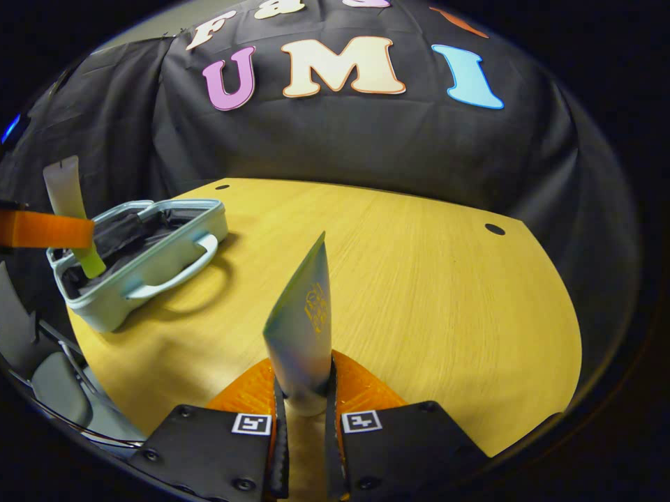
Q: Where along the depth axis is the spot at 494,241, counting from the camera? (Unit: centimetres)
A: I'd estimate 42.1 cm.
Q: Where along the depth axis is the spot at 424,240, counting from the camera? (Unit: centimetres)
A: I'd estimate 40.6 cm.
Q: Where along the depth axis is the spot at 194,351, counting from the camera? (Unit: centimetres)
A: I'd estimate 17.9 cm.
